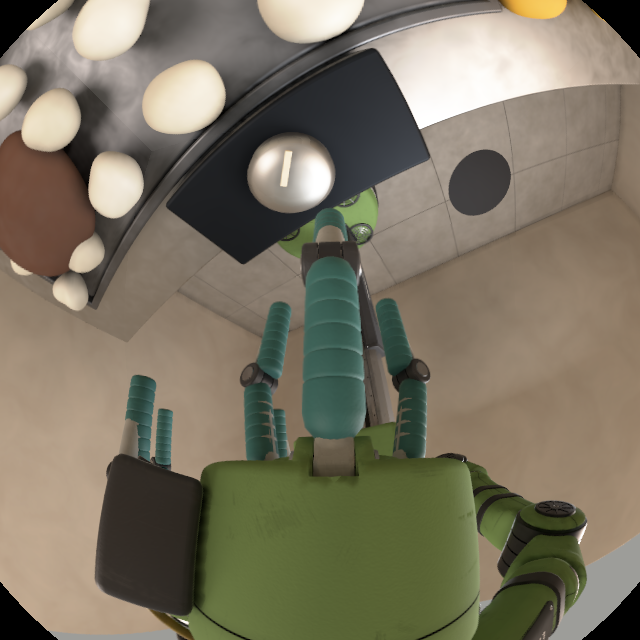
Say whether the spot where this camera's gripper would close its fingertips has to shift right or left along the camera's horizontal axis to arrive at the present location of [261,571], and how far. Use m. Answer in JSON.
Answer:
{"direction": "left", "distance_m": 0.016}

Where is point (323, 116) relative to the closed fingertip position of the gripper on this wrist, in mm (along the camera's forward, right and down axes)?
(95, -3, -228)

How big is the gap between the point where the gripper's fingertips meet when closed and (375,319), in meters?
0.784

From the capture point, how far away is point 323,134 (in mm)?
247

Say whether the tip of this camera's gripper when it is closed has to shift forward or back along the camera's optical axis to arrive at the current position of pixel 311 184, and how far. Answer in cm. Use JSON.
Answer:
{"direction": "forward", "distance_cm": 13.6}

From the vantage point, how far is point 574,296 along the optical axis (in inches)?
39.97

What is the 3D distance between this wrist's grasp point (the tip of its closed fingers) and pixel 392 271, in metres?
1.756

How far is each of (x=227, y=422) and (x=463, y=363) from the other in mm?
1671

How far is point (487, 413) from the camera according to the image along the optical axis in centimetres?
114.4

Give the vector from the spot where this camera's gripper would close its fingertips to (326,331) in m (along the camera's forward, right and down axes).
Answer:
(-0.079, -0.005, 0.016)

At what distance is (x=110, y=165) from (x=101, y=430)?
1344 millimetres

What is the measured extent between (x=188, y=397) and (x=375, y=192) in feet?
5.449

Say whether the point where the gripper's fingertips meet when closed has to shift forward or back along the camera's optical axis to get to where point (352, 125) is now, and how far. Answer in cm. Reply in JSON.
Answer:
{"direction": "forward", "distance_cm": 10.7}

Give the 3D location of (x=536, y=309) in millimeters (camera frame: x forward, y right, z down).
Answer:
(1174, 1390, -67)

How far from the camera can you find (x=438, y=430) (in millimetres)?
1272

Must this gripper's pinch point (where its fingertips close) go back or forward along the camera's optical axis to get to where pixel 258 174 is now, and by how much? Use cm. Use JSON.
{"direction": "forward", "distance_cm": 12.1}

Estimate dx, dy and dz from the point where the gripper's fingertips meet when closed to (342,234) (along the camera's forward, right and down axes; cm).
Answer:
(-4.4, 0.2, -1.8)

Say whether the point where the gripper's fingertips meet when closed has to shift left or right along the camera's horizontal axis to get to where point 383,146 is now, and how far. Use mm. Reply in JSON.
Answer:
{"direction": "right", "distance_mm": 76}

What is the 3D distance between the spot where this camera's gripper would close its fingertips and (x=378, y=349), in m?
0.700

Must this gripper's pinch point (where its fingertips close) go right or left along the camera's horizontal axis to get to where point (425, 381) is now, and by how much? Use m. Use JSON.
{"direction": "right", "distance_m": 0.044}
